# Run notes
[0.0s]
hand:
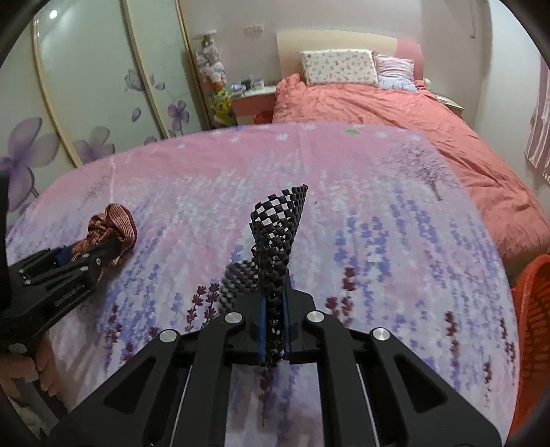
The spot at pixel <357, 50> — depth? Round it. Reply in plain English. The depth is 129 cm.
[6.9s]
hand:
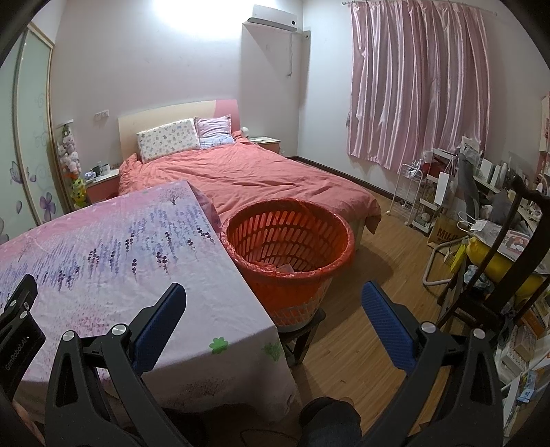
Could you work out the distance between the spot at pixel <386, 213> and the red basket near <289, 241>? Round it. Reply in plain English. The distance is about 176 cm.
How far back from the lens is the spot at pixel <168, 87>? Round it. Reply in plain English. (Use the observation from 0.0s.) The camera is 129 cm from the spot at pixel <168, 87>.
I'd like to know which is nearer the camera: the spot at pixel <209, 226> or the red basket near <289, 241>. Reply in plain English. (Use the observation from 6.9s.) It looks like the spot at pixel <209, 226> is nearer.
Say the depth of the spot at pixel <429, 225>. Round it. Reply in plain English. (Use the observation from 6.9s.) I'd estimate 157 cm.
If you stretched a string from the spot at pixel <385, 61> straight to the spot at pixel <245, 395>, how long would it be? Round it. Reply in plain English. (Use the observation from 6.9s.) Best guess: 282 cm.
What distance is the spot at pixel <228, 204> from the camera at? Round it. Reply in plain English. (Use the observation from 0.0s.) It's roughly 21 cm from the lens.
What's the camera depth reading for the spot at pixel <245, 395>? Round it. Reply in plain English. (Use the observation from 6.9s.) Around 26 cm.
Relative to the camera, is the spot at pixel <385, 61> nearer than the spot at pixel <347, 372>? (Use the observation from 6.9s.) No
